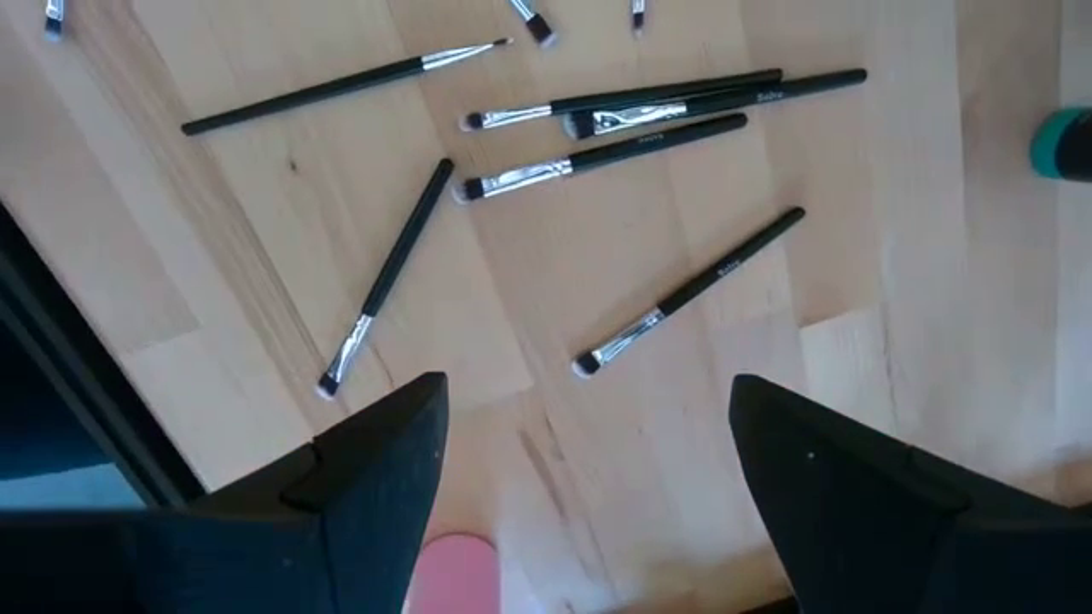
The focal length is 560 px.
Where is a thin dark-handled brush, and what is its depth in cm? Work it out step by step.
Position in the image: (598, 357)
Edges: (575, 373), (799, 208)
Size in pixels = sqrt((799 - 575)**2 + (373 - 208)**2) = 278 px
Real size ~ 13.6 cm
Depth = focal length * real size / size in pixels = 560 * 13.6 / 278 = 27.4 cm
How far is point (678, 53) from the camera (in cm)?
24.1
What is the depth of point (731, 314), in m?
0.29
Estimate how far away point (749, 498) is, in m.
0.33
